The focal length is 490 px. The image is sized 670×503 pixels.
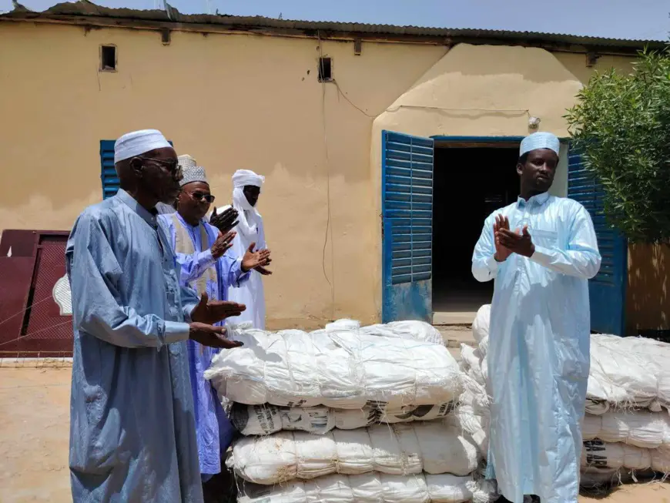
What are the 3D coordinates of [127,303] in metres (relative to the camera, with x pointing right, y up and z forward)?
(-0.66, -0.16, 1.57)

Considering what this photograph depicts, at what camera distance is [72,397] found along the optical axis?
158 centimetres

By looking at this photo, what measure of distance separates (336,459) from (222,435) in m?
0.62

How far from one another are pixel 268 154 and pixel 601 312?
4567 mm

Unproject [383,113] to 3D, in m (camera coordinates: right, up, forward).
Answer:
(0.62, 1.74, 6.24)

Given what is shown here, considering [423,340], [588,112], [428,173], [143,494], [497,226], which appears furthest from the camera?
[428,173]

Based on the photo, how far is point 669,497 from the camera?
2.71 meters

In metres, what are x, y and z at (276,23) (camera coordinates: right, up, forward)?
(-0.71, 2.76, 5.98)

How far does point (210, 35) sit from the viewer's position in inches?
236

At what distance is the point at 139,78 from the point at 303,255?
9.55ft

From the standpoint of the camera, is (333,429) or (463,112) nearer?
(333,429)

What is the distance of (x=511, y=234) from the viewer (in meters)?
2.20

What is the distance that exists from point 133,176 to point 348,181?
4748mm

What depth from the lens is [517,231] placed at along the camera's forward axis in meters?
2.27

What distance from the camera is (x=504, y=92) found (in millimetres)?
6324

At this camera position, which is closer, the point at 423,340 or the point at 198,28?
the point at 423,340

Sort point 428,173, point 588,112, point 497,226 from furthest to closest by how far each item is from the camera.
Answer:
point 428,173, point 588,112, point 497,226

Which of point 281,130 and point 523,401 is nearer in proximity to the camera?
point 523,401

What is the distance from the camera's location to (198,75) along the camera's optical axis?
601 cm

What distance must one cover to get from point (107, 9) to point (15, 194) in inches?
95.3

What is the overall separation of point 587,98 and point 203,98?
446 cm

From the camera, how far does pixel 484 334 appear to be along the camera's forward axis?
3334 millimetres

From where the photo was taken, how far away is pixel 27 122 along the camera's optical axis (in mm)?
5840
